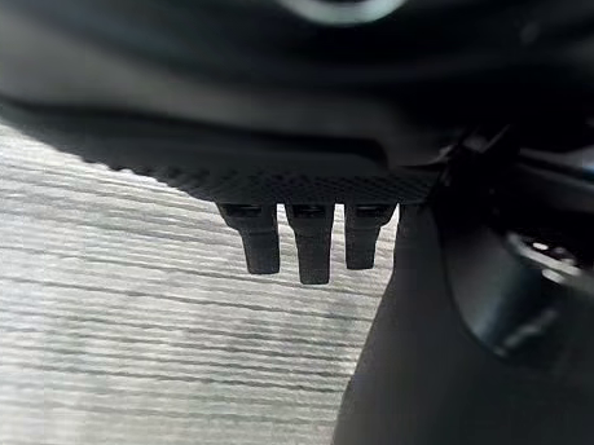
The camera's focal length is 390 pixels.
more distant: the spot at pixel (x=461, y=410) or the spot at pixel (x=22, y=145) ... The spot at pixel (x=22, y=145)
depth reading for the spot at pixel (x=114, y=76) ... 0.054 m
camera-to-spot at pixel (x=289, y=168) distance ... 0.067 m
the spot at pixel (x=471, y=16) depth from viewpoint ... 0.044 m
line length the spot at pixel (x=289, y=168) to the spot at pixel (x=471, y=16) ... 0.035 m
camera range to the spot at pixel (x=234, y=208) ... 0.100 m
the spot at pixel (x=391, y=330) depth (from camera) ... 0.069 m
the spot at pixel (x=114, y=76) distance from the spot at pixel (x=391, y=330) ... 0.057 m
